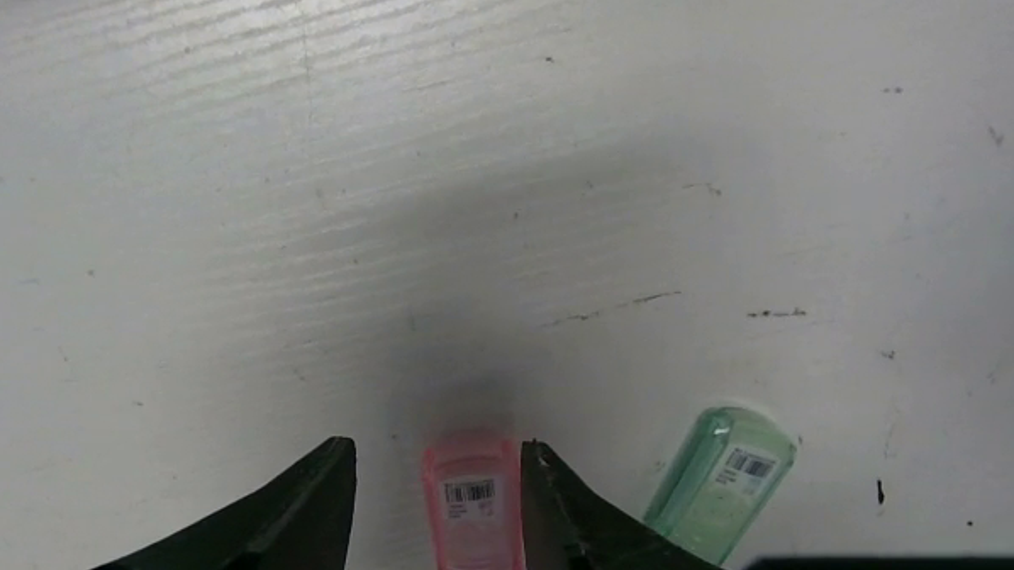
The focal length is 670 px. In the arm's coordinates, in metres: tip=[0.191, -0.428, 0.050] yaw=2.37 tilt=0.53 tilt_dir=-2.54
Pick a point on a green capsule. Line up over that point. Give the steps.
Green capsule: at (718, 484)
Where the gripper would land: (425, 398)
Offset right in the picture ≈ 0.079 m
Offset up in the picture ≈ -0.024 m
Picture right, in the arm's axes = (cos(yaw), sin(yaw)) = (cos(2.37), sin(2.37)) = (-0.717, 0.697)
Picture up, in the arm's axes = (-sin(yaw), cos(yaw)) = (-0.697, -0.717)
Move = offset right * picture right + offset up * picture up = 0.079 * (-0.717, 0.697) + (-0.024) * (-0.697, -0.717) = (-0.040, 0.072) m
New position = tip + move = (0.191, -0.428) + (-0.040, 0.072) = (0.151, -0.356) m
Distance to move = sqrt((-0.040)^2 + 0.072^2) = 0.082 m
Already lined up (within 0.02 m)? 0.082 >= 0.02, so no
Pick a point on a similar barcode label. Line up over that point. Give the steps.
Similar barcode label: at (752, 463)
Where the gripper would land: (425, 398)
Offset right in the picture ≈ 0.087 m
Offset up in the picture ≈ -0.017 m
Picture right, in the arm's axes = (cos(yaw), sin(yaw)) = (cos(2.37), sin(2.37)) = (-0.717, 0.697)
Picture up, in the arm's axes = (-sin(yaw), cos(yaw)) = (-0.697, -0.717)
Move = offset right * picture right + offset up * picture up = 0.087 * (-0.717, 0.697) + (-0.017) * (-0.697, -0.717) = (-0.051, 0.073) m
New position = tip + move = (0.191, -0.428) + (-0.051, 0.073) = (0.140, -0.355) m
Distance to move = sqrt((-0.051)^2 + 0.073^2) = 0.089 m
Already lined up (within 0.02 m)? 0.089 >= 0.02, so no
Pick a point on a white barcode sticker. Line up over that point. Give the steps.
White barcode sticker: at (472, 494)
Where the gripper would land: (425, 398)
Offset right in the picture ≈ 0.011 m
Offset up in the picture ≈ -0.023 m
Picture right, in the arm's axes = (cos(yaw), sin(yaw)) = (cos(2.37), sin(2.37)) = (-0.717, 0.697)
Picture up, in the arm's axes = (-sin(yaw), cos(yaw)) = (-0.697, -0.717)
Move = offset right * picture right + offset up * picture up = 0.011 * (-0.717, 0.697) + (-0.023) * (-0.697, -0.717) = (0.008, 0.024) m
New position = tip + move = (0.191, -0.428) + (0.008, 0.024) = (0.199, -0.404) m
Distance to move = sqrt(0.008^2 + 0.024^2) = 0.025 m
Already lined up (within 0.02 m)? 0.025 >= 0.02, so no
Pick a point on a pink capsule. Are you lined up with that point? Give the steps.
Pink capsule: at (472, 552)
Where the gripper would land: (425, 398)
Offset right in the picture ≈ 0.011 m
Offset up in the picture ≈ -0.043 m
Picture right, in the arm's axes = (cos(yaw), sin(yaw)) = (cos(2.37), sin(2.37)) = (-0.717, 0.697)
Picture up, in the arm's axes = (-sin(yaw), cos(yaw)) = (-0.697, -0.717)
Move = offset right * picture right + offset up * picture up = 0.011 * (-0.717, 0.697) + (-0.043) * (-0.697, -0.717) = (0.022, 0.038) m
New position = tip + move = (0.191, -0.428) + (0.022, 0.038) = (0.213, -0.390) m
Distance to move = sqrt(0.022^2 + 0.038^2) = 0.044 m
Lined up (within 0.02 m)? 0.044 >= 0.02, so no
